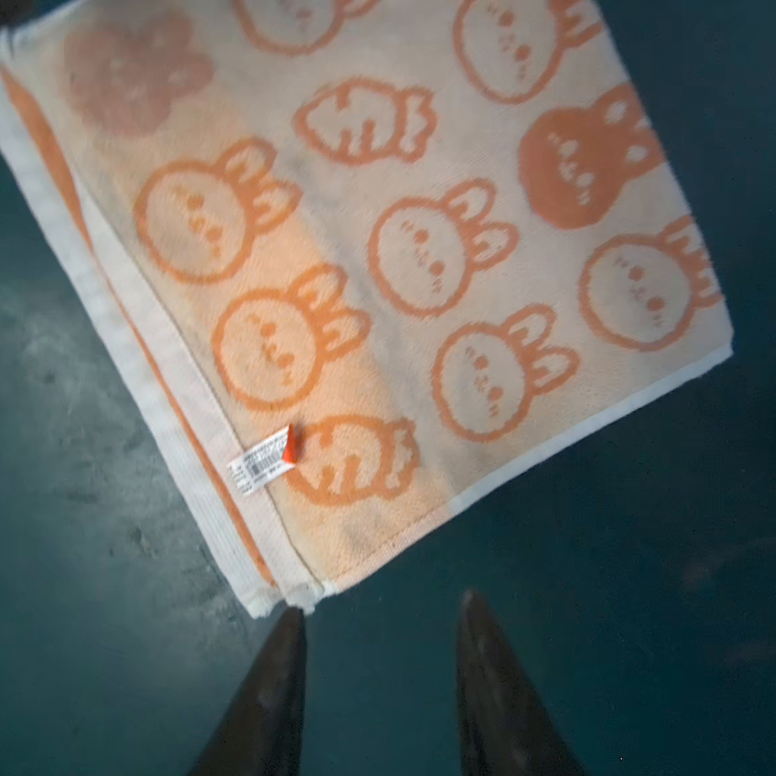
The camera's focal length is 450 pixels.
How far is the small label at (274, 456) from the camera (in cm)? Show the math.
Actual size ~ 3.2 cm
Opposite edges: (233, 483), (297, 442)
Size in the image = sqrt((297 - 233)**2 + (483 - 442)**2) = 76 px
Depth = focal length * actual size / size in the image = 450 * 3.2 / 76 = 18.9 cm
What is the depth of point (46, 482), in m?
0.19
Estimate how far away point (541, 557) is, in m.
0.21
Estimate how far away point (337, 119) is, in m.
0.20
